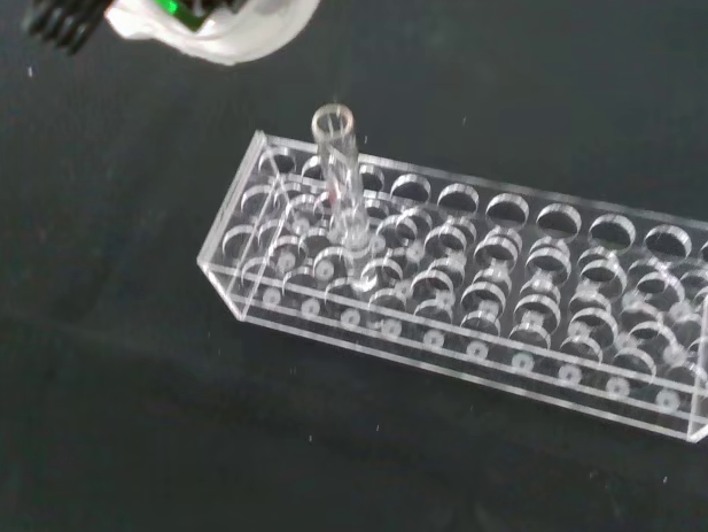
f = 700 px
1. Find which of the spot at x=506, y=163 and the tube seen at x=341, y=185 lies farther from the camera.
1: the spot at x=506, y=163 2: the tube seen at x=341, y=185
1
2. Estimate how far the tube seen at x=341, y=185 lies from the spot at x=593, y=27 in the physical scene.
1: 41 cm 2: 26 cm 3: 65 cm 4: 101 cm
2
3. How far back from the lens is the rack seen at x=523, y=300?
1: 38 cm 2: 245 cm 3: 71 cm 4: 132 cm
1
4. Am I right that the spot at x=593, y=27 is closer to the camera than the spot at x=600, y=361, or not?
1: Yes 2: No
2
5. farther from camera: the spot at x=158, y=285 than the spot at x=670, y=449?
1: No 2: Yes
2
